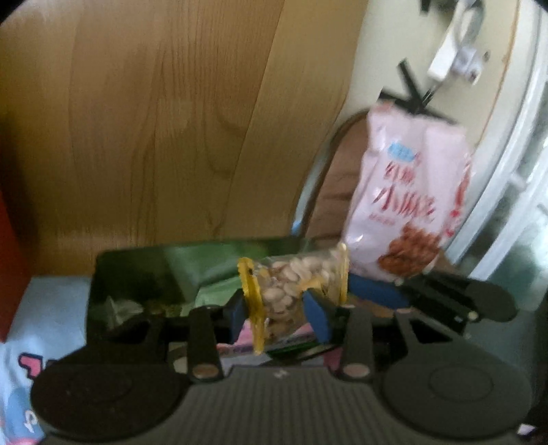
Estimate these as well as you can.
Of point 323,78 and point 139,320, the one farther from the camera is point 323,78.
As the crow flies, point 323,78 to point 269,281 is 0.196 m.
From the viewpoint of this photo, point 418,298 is 0.153 m away.
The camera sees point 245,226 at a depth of 0.324 m.
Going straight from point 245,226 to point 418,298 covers 0.228 m.
